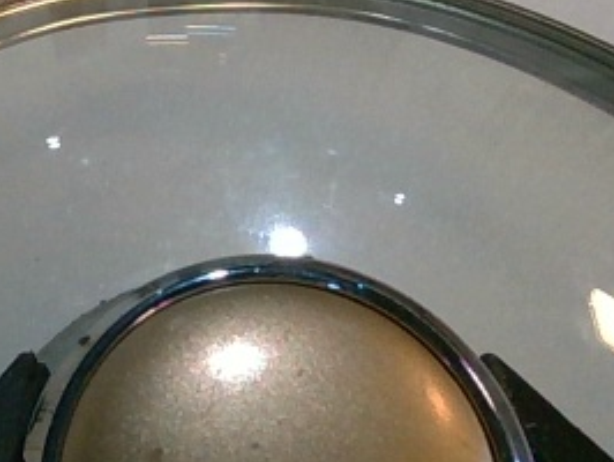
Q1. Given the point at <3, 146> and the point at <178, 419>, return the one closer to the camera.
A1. the point at <178, 419>

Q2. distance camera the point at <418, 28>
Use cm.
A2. approx. 19.2 centimetres

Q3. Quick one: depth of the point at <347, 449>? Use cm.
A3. approx. 8.2 centimetres

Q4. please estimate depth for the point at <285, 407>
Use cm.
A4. approx. 8.3 centimetres

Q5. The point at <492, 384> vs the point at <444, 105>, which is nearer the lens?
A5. the point at <492, 384>

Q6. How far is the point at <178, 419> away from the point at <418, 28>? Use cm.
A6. approx. 12.9 centimetres

